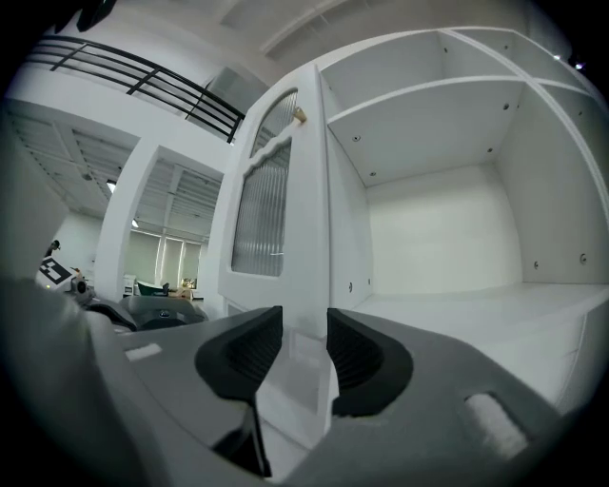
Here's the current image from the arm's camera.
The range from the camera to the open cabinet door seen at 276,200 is 0.22 metres.
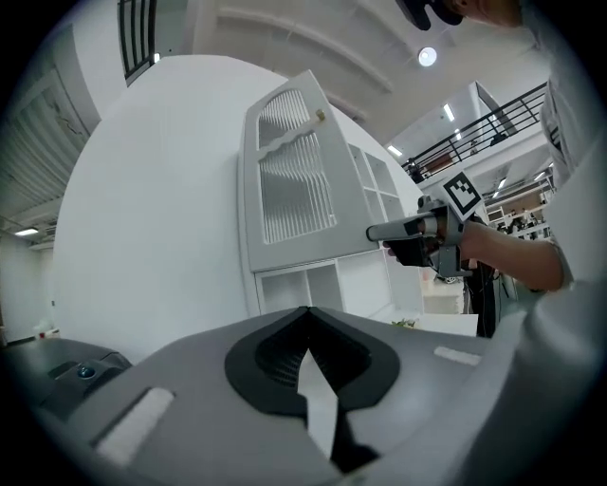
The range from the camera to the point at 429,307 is 0.97 metres.
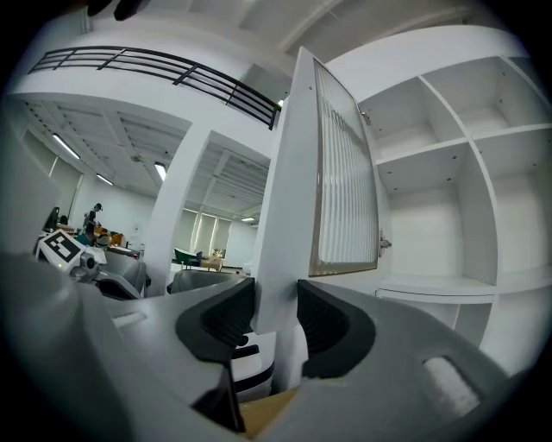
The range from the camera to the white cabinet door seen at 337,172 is 0.15 metres.
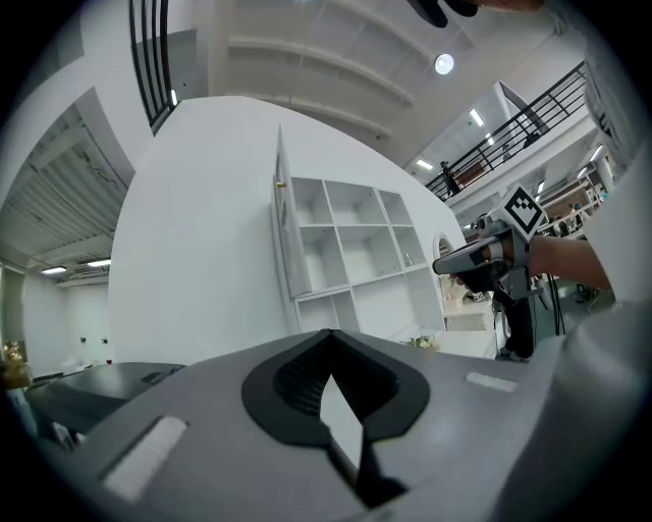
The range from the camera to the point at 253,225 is 0.84 metres.
